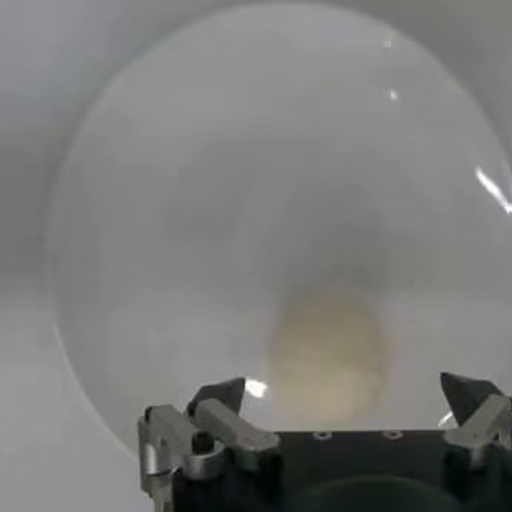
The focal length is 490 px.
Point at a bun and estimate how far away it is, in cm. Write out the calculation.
Pixel: (326, 353)
Edge pixels: (327, 288), (327, 419)
Apparent size = 419 - 288 = 131 px
Actual size: about 9.0 cm
Distance = focal length * actual size / apparent size = 490 * 9.0 / 131 = 33.7 cm
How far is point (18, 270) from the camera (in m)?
0.27
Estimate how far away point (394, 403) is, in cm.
35.0
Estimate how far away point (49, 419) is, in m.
0.28
